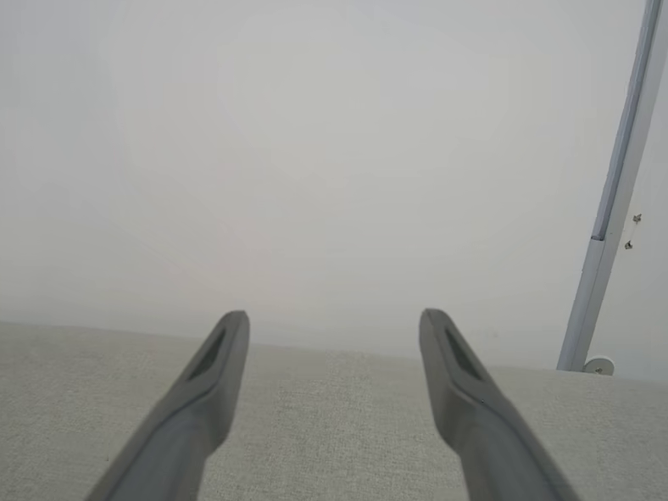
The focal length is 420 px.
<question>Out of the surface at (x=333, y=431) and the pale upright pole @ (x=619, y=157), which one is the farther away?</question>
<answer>the pale upright pole @ (x=619, y=157)</answer>
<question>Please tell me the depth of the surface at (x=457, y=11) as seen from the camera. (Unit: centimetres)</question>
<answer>46.3 centimetres</answer>
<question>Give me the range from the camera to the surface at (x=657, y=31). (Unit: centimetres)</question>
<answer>46.0 centimetres</answer>
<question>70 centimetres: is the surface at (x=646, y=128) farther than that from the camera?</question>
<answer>no</answer>
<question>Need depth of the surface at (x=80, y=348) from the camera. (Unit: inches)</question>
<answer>17.0 inches</answer>
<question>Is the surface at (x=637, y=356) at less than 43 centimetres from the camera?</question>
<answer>no</answer>
